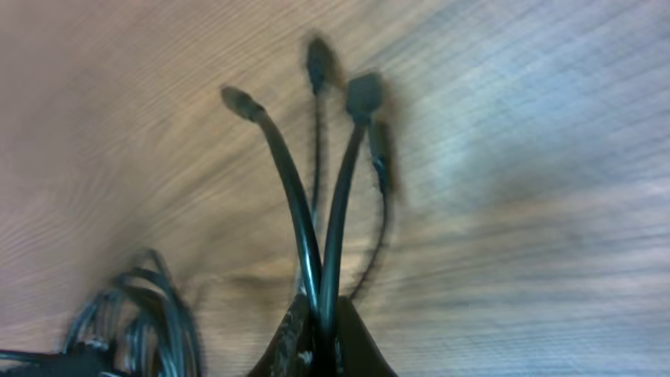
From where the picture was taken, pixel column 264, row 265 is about 21.1 cm away.
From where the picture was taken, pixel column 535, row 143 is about 14.3 cm away.
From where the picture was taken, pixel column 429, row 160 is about 16.3 cm away.
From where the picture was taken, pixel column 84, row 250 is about 30.4 cm away.
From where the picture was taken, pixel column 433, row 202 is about 16.3 cm away.
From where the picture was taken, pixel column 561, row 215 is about 14.0 cm away.
